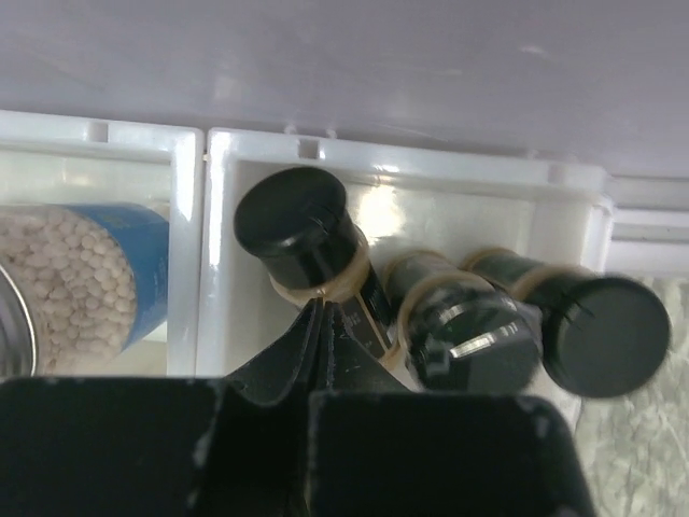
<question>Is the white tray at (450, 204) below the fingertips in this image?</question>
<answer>No.</answer>
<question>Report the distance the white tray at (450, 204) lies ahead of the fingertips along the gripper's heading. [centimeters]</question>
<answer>Around 9.1 cm to go.</answer>
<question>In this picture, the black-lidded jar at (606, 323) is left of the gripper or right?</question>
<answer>Right, I think.</answer>
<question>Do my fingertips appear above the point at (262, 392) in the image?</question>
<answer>Yes.</answer>
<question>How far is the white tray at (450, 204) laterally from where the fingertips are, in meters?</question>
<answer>Around 0.064 m to the right.</answer>
